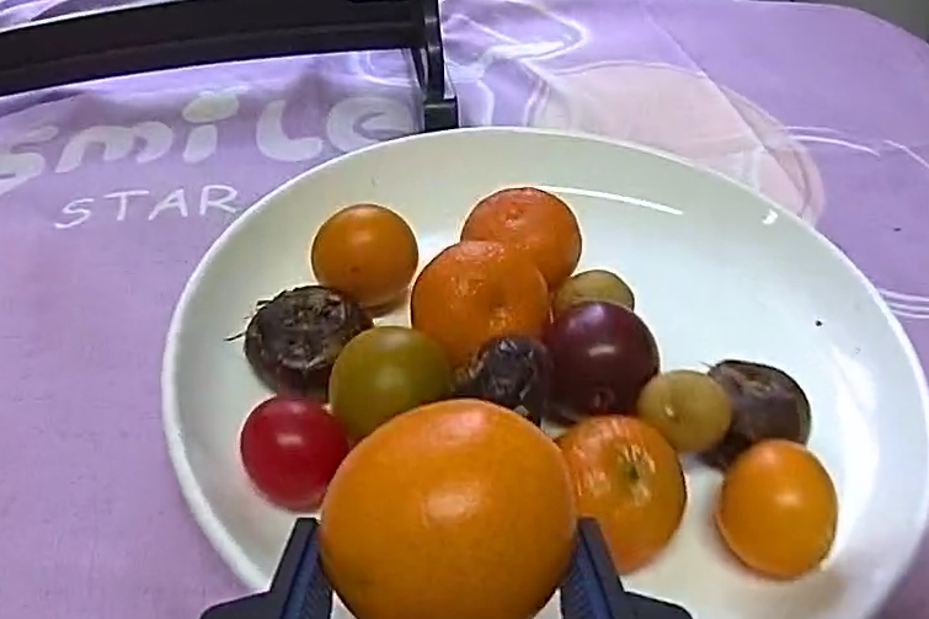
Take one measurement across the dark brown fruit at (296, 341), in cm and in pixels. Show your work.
Physical span ≈ 3.8 cm
Opposite edges: (267, 383), (333, 290)
Span in pixels = √((333 − 267)² + (383 − 290)²) = 114 px
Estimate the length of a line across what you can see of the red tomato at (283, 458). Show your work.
Physical span ≈ 3.0 cm
Opposite edges: (264, 494), (315, 401)
Span in pixels = √((315 − 264)² + (494 − 401)²) = 106 px
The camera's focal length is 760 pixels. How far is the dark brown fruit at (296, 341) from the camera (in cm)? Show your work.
Distance = focal length × physical span ÷ span in pixels = 760 × 3.8 ÷ 114 = 25.3 cm
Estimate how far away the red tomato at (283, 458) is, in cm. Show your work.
Distance = focal length × physical span ÷ span in pixels = 760 × 3.0 ÷ 106 = 21.5 cm
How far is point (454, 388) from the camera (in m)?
0.206
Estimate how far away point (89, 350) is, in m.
0.264
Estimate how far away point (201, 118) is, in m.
0.376
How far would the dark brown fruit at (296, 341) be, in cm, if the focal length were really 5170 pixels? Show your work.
Distance = focal length × physical span ÷ span in pixels = 5170 × 3.8 ÷ 114 = 172.3 cm
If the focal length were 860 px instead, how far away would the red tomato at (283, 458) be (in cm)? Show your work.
Distance = focal length × physical span ÷ span in pixels = 860 × 3.0 ÷ 106 = 24.3 cm
